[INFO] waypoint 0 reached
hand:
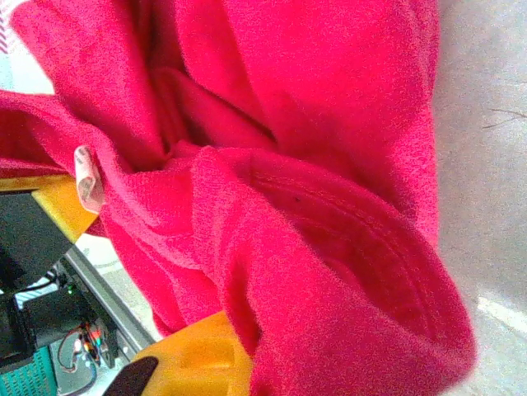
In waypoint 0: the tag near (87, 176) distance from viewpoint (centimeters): 12
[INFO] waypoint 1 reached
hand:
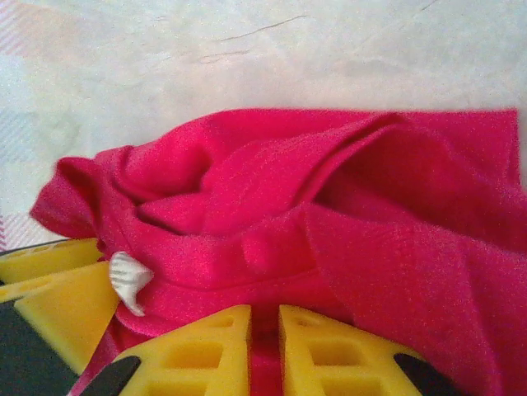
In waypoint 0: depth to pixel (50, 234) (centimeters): 18
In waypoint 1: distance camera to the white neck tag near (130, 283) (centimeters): 12
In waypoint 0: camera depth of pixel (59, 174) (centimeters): 18
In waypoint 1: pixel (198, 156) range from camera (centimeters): 12
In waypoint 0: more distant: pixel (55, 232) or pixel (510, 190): pixel (55, 232)
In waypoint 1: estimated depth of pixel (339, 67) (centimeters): 11
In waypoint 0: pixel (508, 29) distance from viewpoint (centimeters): 8
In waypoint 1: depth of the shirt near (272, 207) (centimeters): 9
